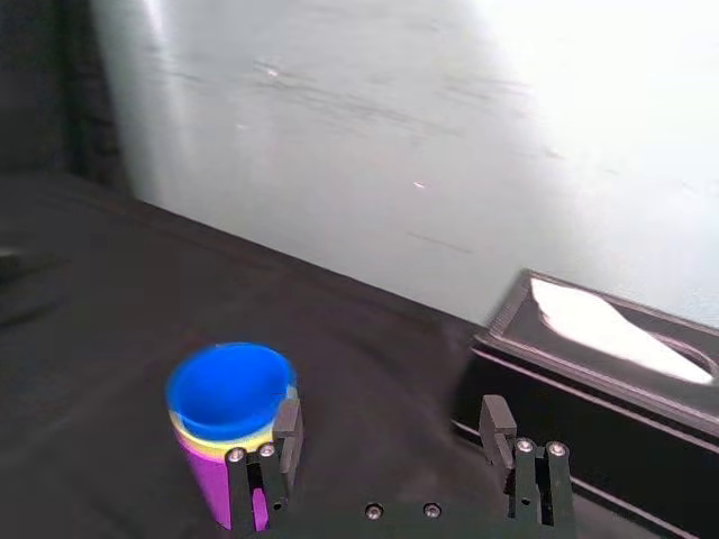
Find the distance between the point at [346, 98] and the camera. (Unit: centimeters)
Estimated at 75.0 cm.
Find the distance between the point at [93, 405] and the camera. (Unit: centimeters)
Estimated at 34.7 cm.
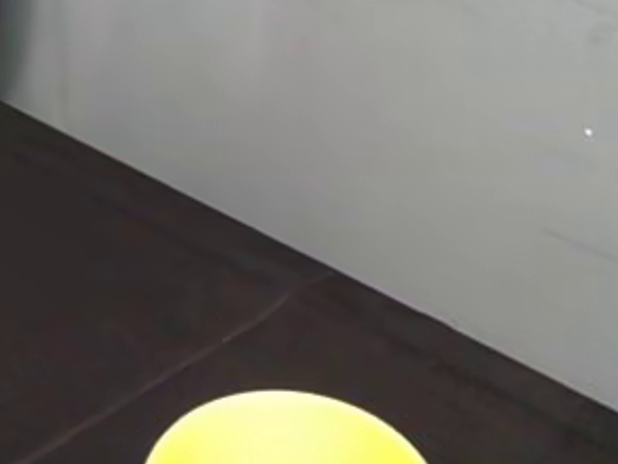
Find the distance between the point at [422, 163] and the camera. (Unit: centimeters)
Estimated at 77.5 cm.
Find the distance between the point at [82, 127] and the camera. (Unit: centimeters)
Estimated at 108.2 cm.
